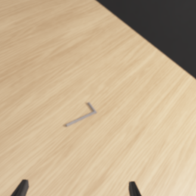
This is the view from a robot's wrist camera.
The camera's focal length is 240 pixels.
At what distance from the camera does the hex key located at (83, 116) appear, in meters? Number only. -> 0.314
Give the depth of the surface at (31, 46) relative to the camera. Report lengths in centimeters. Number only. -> 36.3
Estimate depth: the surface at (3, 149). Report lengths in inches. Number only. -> 10.2
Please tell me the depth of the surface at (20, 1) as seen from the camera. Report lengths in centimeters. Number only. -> 41.4
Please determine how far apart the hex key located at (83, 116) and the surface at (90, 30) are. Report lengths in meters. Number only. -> 0.182
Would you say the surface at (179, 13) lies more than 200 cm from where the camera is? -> No.
